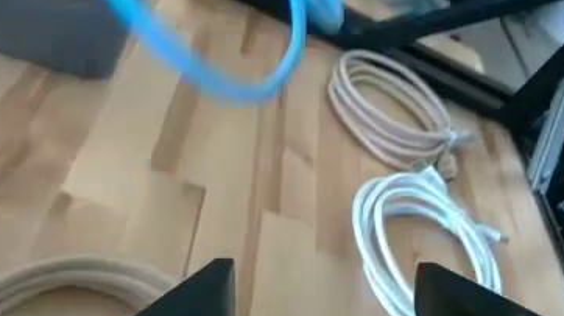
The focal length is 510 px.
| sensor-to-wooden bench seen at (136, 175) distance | 13.3 inches |
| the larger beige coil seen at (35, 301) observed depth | 10.0 inches |
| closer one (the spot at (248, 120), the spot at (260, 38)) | the spot at (248, 120) |
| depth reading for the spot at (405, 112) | 22.0 inches |
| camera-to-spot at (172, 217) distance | 12.9 inches |
